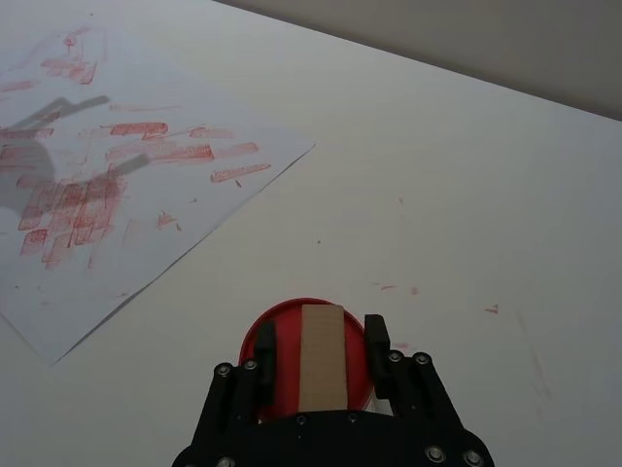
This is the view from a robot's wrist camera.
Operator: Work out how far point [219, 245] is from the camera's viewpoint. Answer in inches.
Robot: About 9.0 in.
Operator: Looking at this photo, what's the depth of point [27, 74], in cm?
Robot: It's about 32.7 cm away.
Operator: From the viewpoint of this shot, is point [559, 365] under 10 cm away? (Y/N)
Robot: N
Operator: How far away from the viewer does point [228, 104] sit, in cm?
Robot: Its depth is about 31.1 cm.
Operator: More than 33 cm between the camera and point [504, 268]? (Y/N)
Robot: N
